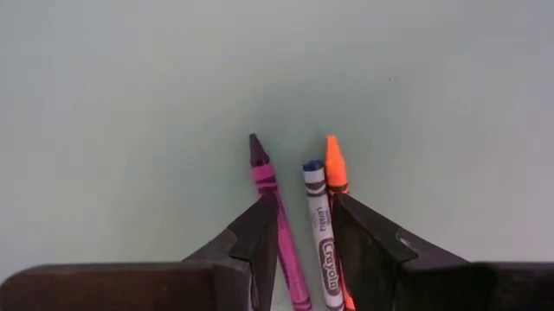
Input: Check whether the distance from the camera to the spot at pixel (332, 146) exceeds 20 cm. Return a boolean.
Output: False
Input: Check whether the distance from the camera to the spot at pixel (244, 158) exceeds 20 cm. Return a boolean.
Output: False
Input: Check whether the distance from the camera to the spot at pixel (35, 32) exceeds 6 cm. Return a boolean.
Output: True
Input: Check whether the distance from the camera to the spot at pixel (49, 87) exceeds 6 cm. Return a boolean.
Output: True
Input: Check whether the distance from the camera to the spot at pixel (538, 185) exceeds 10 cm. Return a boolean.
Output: True
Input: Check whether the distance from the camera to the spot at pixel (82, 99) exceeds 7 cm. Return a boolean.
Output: True
